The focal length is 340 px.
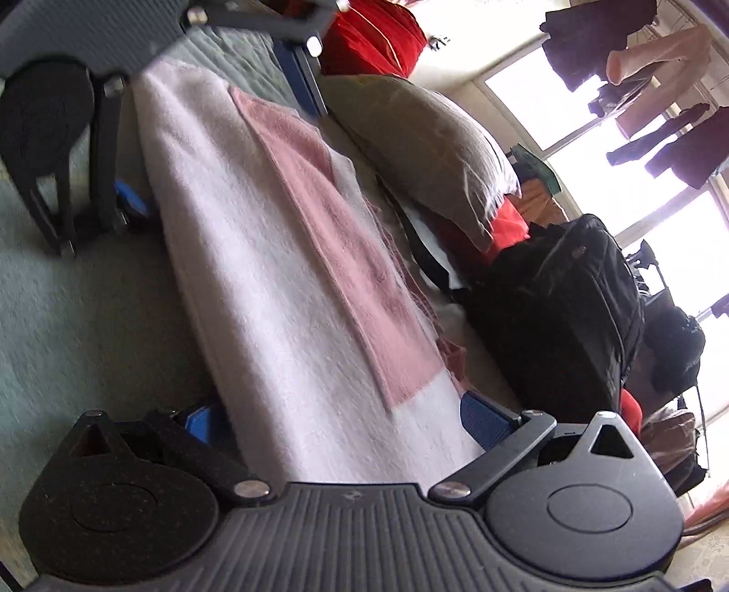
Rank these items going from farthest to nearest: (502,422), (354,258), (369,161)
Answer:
(369,161), (354,258), (502,422)

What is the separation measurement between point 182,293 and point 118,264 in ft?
0.109

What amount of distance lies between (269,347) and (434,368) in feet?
0.540

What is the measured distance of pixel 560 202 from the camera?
1.859m

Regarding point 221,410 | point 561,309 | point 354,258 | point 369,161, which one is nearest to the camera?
point 221,410

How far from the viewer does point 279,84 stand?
42.0 centimetres

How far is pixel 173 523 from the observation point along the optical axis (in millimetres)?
43

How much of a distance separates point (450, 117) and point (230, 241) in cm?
60.0

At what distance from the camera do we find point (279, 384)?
13.5cm

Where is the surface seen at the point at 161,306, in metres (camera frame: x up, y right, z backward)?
(0.003, -0.082, -0.130)

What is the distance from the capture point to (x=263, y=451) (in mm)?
119

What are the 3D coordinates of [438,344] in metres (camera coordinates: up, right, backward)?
(-0.031, 0.085, -0.330)

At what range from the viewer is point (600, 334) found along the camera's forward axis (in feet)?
1.298

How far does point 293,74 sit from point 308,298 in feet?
0.395

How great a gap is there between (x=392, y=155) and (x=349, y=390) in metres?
0.464

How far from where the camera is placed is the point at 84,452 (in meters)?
0.061

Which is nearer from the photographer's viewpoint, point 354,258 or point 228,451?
point 228,451

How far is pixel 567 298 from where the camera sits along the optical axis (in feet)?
1.275

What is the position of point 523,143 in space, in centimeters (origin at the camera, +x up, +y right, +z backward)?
(119.5, 120.4, -195.1)

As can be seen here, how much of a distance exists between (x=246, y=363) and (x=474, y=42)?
8.249 ft

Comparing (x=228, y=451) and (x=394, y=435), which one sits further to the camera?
(x=394, y=435)

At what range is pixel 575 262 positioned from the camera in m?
0.418

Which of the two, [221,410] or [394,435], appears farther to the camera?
[394,435]
